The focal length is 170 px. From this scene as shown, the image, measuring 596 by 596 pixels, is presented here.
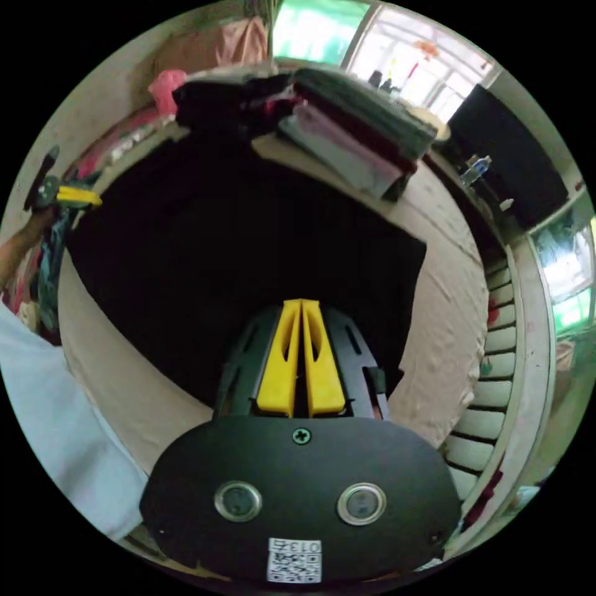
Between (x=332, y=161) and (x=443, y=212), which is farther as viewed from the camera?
(x=443, y=212)

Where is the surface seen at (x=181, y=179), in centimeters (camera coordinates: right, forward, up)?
(-24.7, 26.2, 25.5)

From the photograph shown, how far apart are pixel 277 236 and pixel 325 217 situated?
4.00 inches

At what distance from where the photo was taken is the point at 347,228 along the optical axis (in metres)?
0.310

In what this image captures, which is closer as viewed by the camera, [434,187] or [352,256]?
[352,256]

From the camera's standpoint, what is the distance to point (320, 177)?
34.9 cm

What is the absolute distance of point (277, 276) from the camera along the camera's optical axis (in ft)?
0.865

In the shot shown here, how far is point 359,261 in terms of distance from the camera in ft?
0.983

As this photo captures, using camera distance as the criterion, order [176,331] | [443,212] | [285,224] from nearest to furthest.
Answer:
[176,331], [285,224], [443,212]

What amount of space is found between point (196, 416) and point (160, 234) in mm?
301

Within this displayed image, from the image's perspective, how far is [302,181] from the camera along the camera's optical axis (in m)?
0.317

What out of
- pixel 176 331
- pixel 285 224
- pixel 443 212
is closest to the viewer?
pixel 176 331

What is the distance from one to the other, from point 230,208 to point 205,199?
5.9cm

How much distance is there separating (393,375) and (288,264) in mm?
266

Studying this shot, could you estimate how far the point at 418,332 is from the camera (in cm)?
30.2

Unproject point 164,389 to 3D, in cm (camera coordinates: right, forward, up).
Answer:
(-19.9, 19.3, -13.0)

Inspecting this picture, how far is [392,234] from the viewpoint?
332 millimetres

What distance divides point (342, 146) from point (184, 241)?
16.12 inches

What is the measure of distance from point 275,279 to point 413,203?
48.4 cm

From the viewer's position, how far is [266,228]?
277 mm

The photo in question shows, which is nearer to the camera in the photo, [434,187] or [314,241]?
[314,241]

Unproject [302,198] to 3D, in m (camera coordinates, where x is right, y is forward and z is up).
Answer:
(0.006, 0.305, 0.198)

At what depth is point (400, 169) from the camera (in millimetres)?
297
